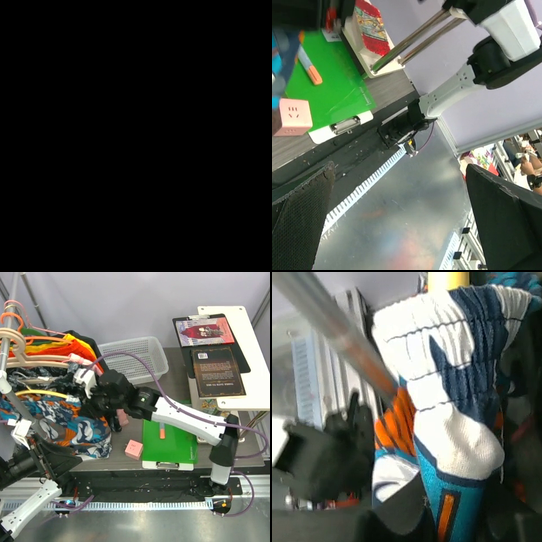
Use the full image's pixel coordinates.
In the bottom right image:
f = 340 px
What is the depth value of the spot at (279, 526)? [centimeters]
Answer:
Roughly 3.5 centimetres from the viewpoint.
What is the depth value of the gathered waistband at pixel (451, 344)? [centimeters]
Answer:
Roughly 7.5 centimetres from the viewpoint.
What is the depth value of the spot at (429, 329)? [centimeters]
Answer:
Roughly 7.5 centimetres from the viewpoint.
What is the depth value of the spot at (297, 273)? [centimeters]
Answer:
Roughly 20.0 centimetres from the viewpoint.
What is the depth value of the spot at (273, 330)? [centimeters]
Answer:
Roughly 64.3 centimetres from the viewpoint.
